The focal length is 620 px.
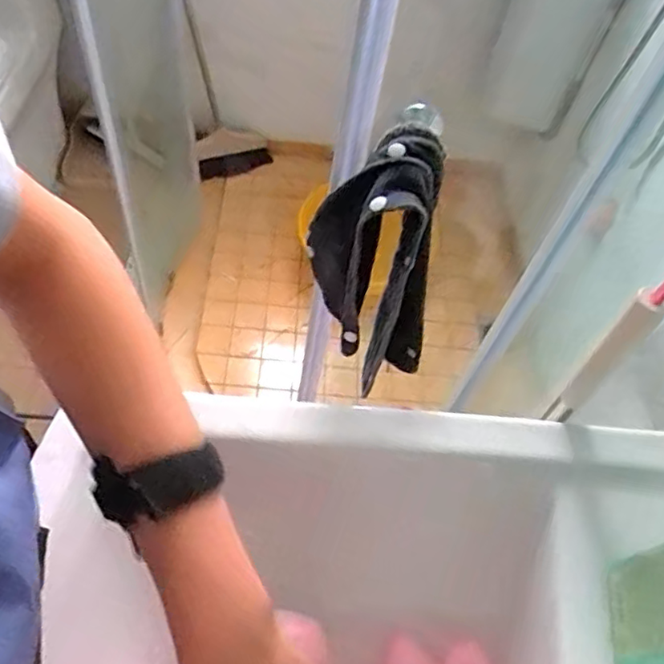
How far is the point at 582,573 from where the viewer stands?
1.517 ft

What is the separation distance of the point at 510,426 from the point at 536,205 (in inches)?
28.87

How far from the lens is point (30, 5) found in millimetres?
1343

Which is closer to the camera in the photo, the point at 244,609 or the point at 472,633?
the point at 244,609

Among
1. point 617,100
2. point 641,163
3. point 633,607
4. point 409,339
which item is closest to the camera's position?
point 633,607

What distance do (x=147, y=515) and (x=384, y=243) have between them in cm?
27.4

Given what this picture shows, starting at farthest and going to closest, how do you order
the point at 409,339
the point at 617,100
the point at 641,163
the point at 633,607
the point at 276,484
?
1. the point at 641,163
2. the point at 617,100
3. the point at 409,339
4. the point at 276,484
5. the point at 633,607

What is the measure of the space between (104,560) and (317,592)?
0.509ft

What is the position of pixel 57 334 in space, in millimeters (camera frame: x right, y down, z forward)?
(-134, 1, 302)

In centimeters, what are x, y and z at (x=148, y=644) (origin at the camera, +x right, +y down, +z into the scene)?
(-12.8, 21.9, 43.4)

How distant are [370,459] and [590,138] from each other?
0.683m

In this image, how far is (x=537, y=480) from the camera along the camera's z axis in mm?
459

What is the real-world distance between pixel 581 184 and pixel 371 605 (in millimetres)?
777

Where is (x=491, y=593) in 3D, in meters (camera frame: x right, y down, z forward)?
(0.122, 0.198, 0.471)

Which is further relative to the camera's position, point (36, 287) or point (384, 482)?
point (384, 482)

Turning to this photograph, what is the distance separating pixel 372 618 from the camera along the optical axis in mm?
464

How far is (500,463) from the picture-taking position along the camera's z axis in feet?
1.507

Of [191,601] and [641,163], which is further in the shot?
[641,163]

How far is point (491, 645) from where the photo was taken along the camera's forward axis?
1.533 feet

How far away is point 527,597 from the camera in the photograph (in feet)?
1.539

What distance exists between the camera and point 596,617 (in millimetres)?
464

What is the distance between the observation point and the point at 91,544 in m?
0.437

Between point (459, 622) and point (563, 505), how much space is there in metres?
0.119
